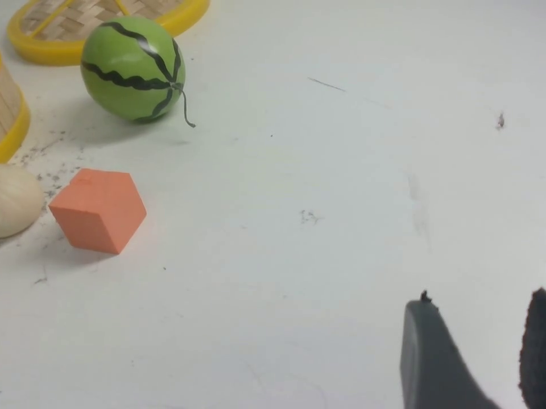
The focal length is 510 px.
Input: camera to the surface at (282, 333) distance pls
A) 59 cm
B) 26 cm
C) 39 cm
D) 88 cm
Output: B
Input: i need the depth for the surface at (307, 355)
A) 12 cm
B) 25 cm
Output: B
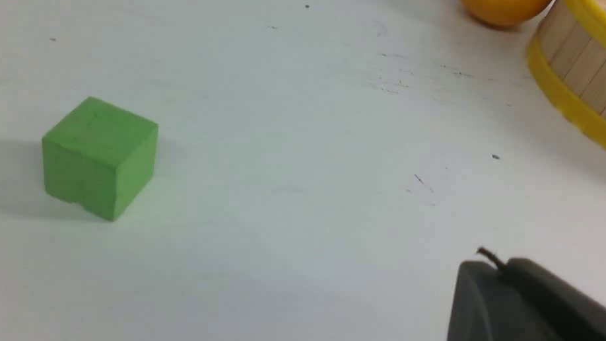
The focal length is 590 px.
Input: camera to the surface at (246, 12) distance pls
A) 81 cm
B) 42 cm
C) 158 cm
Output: B
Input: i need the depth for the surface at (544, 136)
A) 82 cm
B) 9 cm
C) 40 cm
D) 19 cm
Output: C
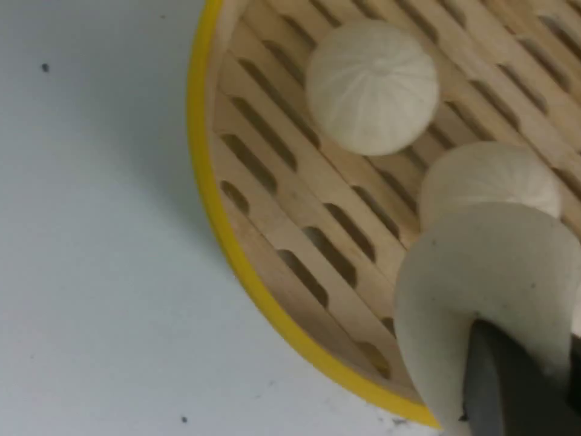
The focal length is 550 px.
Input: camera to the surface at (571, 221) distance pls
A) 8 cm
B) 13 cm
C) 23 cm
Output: C
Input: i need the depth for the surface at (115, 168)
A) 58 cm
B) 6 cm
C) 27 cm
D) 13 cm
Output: C
